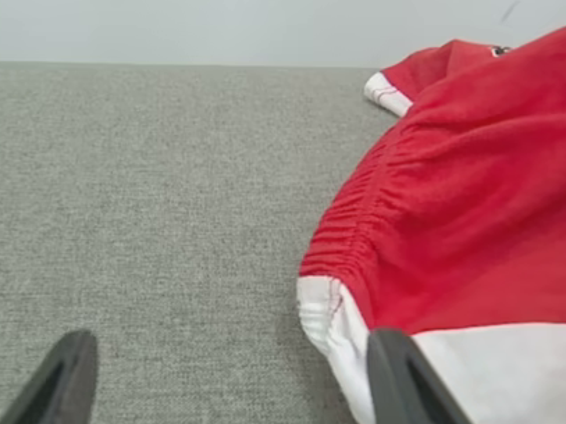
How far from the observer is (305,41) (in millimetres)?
601

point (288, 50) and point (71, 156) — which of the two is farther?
point (288, 50)

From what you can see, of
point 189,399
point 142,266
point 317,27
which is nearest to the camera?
point 189,399

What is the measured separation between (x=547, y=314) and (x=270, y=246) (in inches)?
3.88

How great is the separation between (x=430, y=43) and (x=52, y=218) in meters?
0.452

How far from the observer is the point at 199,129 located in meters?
0.312

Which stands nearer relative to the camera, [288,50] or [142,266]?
[142,266]

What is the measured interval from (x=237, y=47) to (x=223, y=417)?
463mm

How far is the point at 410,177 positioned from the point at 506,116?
0.111 feet

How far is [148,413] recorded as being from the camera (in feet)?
0.567

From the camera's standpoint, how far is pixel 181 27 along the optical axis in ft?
1.914

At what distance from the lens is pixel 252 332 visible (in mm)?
201

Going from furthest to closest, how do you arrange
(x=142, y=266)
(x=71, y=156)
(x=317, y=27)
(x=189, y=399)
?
(x=317, y=27), (x=71, y=156), (x=142, y=266), (x=189, y=399)

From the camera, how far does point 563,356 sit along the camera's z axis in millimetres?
156

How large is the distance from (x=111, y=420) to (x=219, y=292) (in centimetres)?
5.8

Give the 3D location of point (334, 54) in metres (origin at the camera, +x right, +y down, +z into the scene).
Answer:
(0.041, -0.129, 0.608)

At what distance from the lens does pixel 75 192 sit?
25.7 cm

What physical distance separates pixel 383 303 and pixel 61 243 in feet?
0.379

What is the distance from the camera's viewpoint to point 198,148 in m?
0.296

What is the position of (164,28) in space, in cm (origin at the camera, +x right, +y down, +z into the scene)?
(-9.8, -14.8, 58.1)

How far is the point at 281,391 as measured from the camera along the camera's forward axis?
183 millimetres

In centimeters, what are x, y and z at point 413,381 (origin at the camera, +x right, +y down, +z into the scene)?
(1.8, 2.4, 9.4)

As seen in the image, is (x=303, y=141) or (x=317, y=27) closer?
(x=303, y=141)
